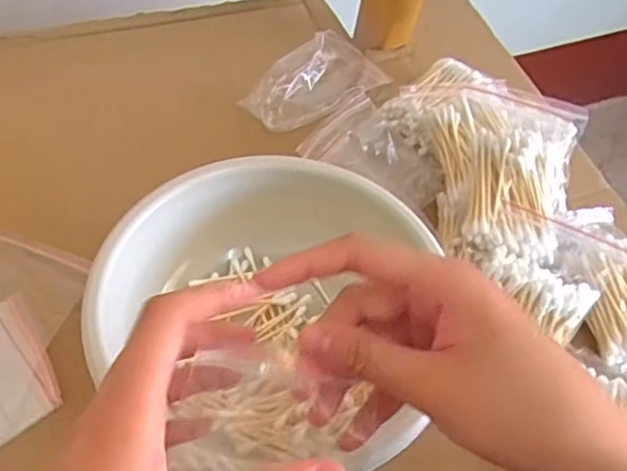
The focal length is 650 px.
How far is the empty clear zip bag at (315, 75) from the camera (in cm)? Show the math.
Opposite edges: (248, 111), (362, 53)
True span ≈ 10.1 cm
Apparent span = √((362 - 248)² + (111 - 53)²) = 128 px
Depth = focal length · true span / apparent span = 650 · 10.1 / 128 = 51.3 cm
